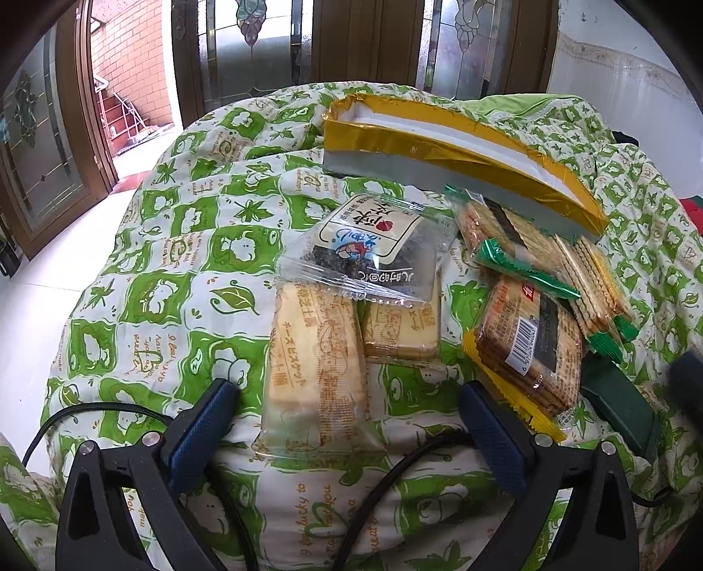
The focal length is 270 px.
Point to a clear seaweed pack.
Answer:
(374, 251)

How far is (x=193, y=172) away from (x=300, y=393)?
22.5 centimetres

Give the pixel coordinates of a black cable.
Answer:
[387, 483]

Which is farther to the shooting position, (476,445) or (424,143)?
(424,143)

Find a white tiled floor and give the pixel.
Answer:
(40, 316)

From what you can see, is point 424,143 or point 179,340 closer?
point 179,340

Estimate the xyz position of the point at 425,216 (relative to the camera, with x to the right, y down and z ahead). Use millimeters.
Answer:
(53, -58, 170)

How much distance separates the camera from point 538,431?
0.088 m

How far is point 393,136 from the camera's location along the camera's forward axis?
162 millimetres

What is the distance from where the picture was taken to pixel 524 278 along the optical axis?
120 millimetres

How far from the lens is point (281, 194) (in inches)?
6.97

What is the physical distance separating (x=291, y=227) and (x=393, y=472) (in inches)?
5.71

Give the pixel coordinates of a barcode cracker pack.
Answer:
[527, 347]

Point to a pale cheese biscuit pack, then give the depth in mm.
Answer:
[314, 365], 97 mm

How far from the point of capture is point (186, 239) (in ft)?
0.479

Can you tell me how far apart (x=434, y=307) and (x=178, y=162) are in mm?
248

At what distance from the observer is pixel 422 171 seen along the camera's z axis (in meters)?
0.180

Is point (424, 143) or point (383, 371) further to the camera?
point (424, 143)

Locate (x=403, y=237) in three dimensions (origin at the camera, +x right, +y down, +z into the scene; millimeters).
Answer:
(26, -30, 121)

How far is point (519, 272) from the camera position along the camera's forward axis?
0.385 ft

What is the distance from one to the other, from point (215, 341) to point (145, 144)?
3.292 m

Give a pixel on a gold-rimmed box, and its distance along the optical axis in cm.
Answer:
[462, 154], 16.0 cm

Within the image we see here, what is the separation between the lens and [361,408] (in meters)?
0.088
